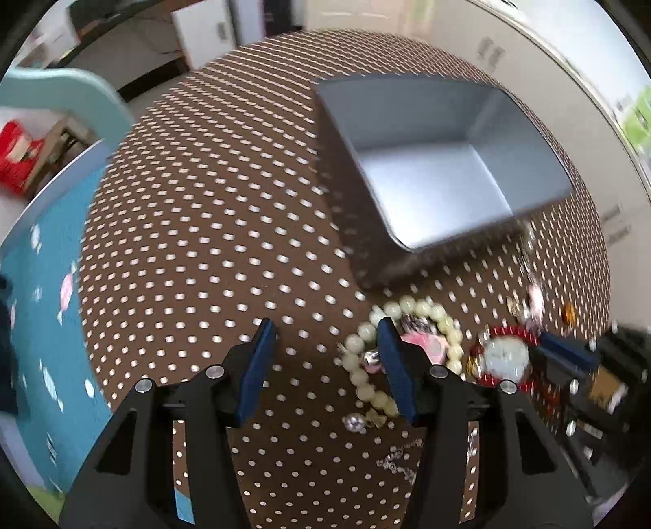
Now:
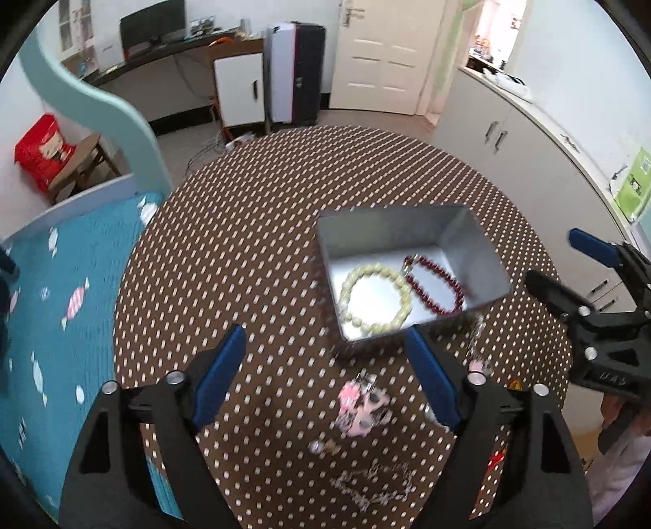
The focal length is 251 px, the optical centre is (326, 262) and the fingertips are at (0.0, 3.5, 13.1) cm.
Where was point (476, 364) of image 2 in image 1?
[532, 283]
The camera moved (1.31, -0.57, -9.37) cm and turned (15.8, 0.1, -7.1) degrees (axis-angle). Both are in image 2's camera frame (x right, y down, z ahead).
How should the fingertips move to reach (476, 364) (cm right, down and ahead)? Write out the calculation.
Same point in image 1: (532, 283)
Lens distortion: too large to triangulate
Depth by eye ≈ 18.4 cm
Right of the camera ≈ 13.6 cm
Down from the camera ≈ 9.2 cm
From the fingertips = (right, down, depth) − fingertips = (13.6, 9.2, 18.4) − (0.0, 3.5, 13.1) = (13.6, 5.7, 5.3) cm
Would closing now pinch that exact spot? no
